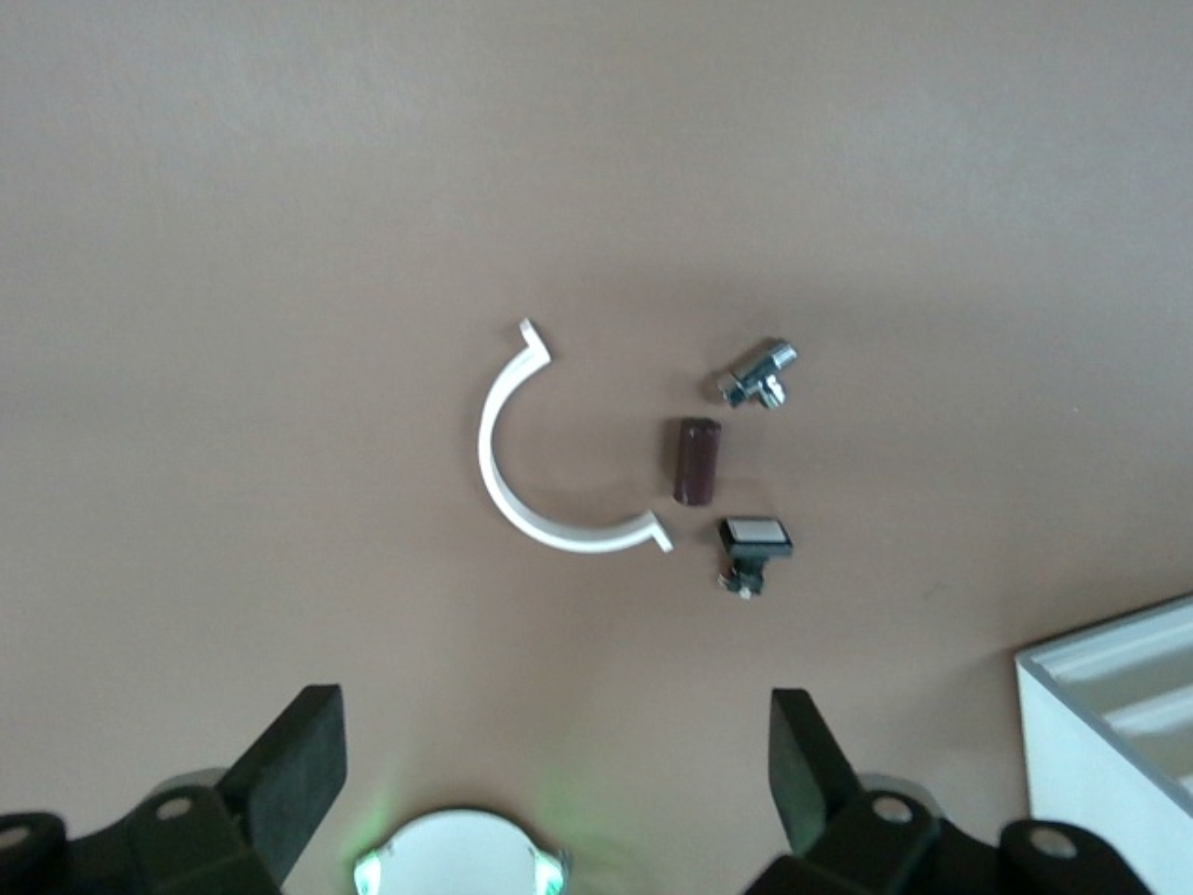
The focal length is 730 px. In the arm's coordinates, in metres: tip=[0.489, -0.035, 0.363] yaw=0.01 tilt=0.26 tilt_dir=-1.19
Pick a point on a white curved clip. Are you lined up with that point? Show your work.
White curved clip: pixel (562, 536)
Going straight down, the gripper lands at: (535, 374)
Gap right in the picture ≈ 0.014 m
Gap up in the picture ≈ -0.121 m
Picture right, in the arm's axes = (cos(yaw), sin(yaw)) = (cos(0.01), sin(0.01)) = (1.000, 0.010)
Picture up, in the arm's axes = (-sin(yaw), cos(yaw)) = (-0.010, 1.000)
Move = gap right × picture right + gap up × picture up = 0.014 × (1.000, 0.010) + (-0.121) × (-0.010, 1.000) = (0.015, -0.121) m
New position = tip + move = (0.489, -0.035) + (0.015, -0.121) = (0.504, -0.156) m
Distance to move = √(0.015² + (-0.121)²) = 0.122 m
Lined up (within 0.02 m)? 0.122 ≥ 0.02, so no
